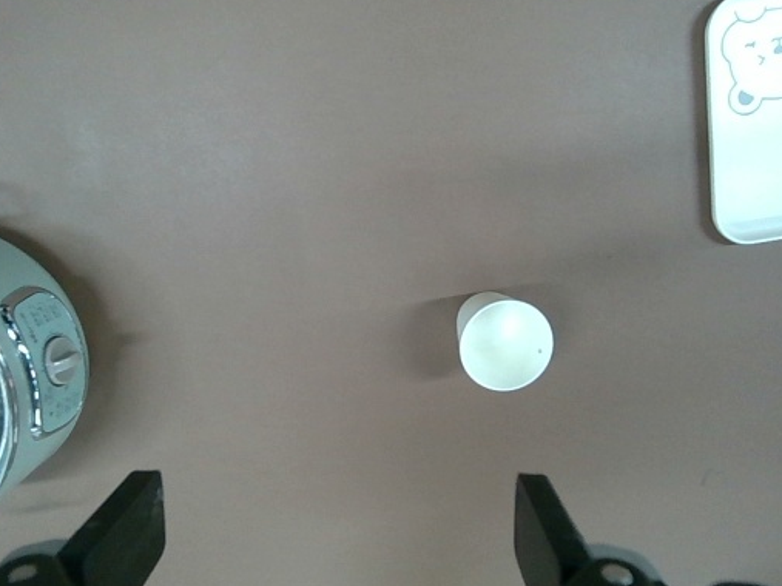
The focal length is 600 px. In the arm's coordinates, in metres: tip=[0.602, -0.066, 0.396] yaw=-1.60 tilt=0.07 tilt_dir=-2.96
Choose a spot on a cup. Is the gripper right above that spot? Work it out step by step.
Cup: at (503, 333)
Where the gripper would land: (359, 277)
Gap right in the image ≈ 0.119 m
Gap up in the image ≈ -0.037 m
Image right, in the arm's axes = (cos(yaw), sin(yaw)) = (cos(-1.60), sin(-1.60)) = (-0.029, -1.000)
Image up, in the arm's axes = (-sin(yaw), cos(yaw)) = (1.000, -0.029)
Move = gap right · image right + gap up · image up = 0.119 · (-0.029, -1.000) + (-0.037) · (1.000, -0.029) = (-0.040, -0.118) m
Goal = tip + move = (0.602, -0.066) + (-0.040, -0.118) = (0.562, -0.184) m
Length of the move = √((-0.040)² + (-0.118)²) = 0.125 m
Lined up (within 0.02 m)? 0.125 ≥ 0.02, so no
